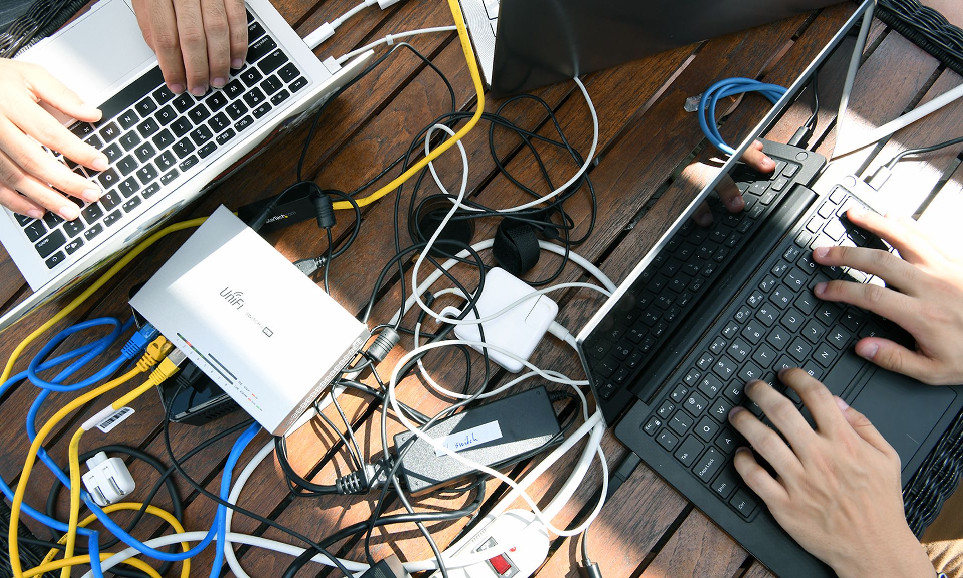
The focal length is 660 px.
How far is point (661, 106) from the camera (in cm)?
60.8
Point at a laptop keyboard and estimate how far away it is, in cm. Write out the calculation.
Position in the image: (765, 349)
Opposite edges: (684, 465), (857, 202)
Size in pixels = √((857 - 684)² + (465 - 202)²) = 315 px
Physical size ≈ 26.1 cm
Distance = focal length · physical size / size in pixels = 660 · 26.1 / 315 = 54.7 cm
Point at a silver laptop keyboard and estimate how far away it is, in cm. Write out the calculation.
Position in the image: (162, 142)
Opposite edges: (29, 240), (283, 52)
Size in pixels = √((283 - 29)² + (240 - 52)²) = 316 px
Physical size ≈ 24.4 cm
Distance = focal length · physical size / size in pixels = 660 · 24.4 / 316 = 51.0 cm
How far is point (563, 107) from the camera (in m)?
0.60
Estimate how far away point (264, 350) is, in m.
0.51
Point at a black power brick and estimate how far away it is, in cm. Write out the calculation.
Position in the image: (480, 440)
Opposite edges: (398, 471), (553, 411)
Size in pixels = √((553 - 398)² + (471 - 411)²) = 166 px
Physical size ≈ 13.5 cm
Distance = focal length · physical size / size in pixels = 660 · 13.5 / 166 = 53.7 cm
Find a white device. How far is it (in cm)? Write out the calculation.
Position in the image: (250, 320)
Opposite edges: (174, 254), (325, 385)
Size in pixels = √((325 - 174)² + (385 - 254)²) = 200 px
Physical size ≈ 15.5 cm
Distance = focal length · physical size / size in pixels = 660 · 15.5 / 200 = 51.1 cm
